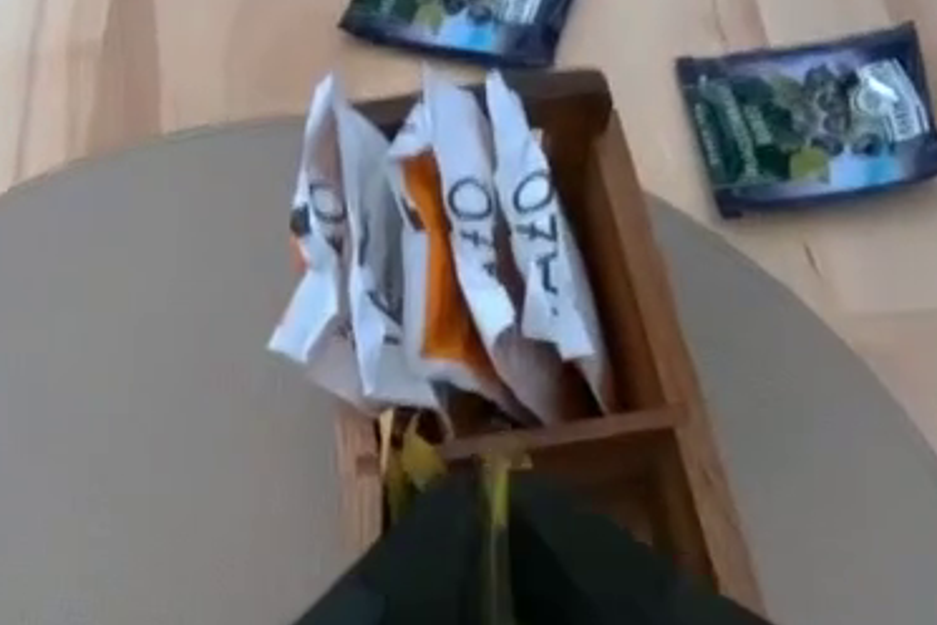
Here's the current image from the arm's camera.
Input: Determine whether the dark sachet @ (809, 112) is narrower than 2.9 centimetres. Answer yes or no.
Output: no
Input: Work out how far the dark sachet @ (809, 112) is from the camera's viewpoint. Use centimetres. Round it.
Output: approximately 25 centimetres
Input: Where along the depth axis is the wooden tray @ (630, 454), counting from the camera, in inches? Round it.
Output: approximately 7 inches
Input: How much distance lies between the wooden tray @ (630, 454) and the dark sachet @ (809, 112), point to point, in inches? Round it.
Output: approximately 6 inches
